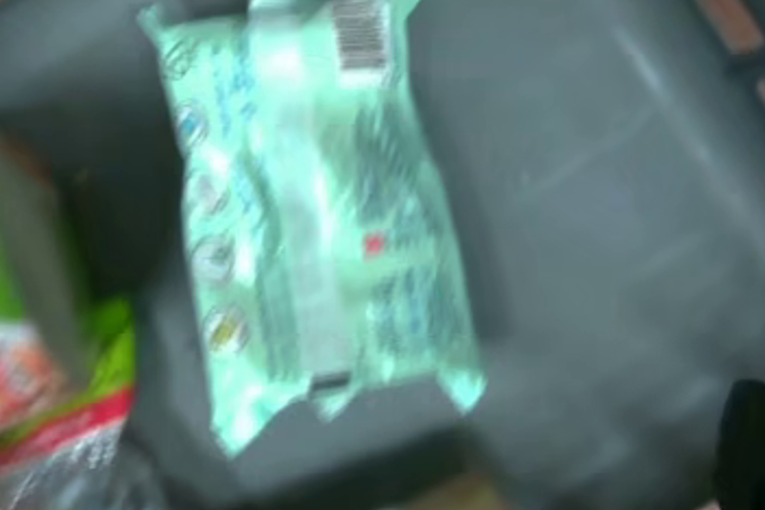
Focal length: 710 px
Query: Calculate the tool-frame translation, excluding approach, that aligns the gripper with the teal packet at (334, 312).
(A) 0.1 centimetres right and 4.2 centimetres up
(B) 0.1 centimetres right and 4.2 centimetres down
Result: B
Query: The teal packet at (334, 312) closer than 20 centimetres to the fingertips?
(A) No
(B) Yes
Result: B
